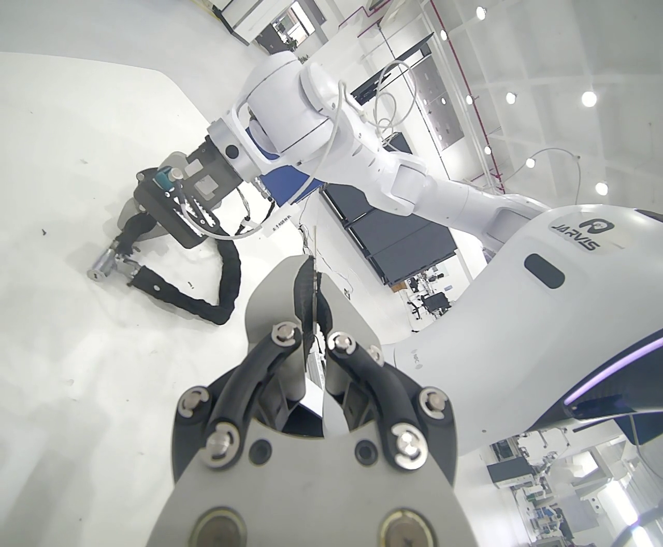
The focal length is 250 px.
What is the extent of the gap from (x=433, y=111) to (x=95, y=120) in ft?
23.944

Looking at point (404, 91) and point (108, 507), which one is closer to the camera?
point (108, 507)

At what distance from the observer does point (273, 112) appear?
10.21 inches

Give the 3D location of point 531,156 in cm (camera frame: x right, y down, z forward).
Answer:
(450.4, -254.1, 492.2)

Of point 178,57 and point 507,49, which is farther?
point 507,49

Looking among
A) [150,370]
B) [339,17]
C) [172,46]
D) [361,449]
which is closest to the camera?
[361,449]

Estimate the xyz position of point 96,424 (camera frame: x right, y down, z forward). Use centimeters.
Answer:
(-18.6, 12.4, 19.4)

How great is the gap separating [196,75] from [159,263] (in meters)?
3.101

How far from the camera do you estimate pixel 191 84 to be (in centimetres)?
225.0

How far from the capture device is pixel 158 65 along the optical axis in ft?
6.144

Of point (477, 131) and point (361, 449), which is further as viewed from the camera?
point (477, 131)

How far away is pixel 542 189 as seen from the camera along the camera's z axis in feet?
16.616

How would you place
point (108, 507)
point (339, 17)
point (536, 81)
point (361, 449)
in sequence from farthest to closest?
point (339, 17) → point (536, 81) → point (108, 507) → point (361, 449)

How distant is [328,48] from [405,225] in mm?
4625

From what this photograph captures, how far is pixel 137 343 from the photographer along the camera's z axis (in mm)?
256

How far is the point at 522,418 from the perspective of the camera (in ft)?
1.039

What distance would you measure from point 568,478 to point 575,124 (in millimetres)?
6435

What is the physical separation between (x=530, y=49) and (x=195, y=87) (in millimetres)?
5350

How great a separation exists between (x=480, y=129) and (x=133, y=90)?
745.5 cm

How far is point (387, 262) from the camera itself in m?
4.440

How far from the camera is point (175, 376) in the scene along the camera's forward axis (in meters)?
0.273

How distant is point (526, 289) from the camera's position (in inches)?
13.01

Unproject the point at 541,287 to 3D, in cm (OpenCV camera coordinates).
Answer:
(29.6, 1.3, 31.2)
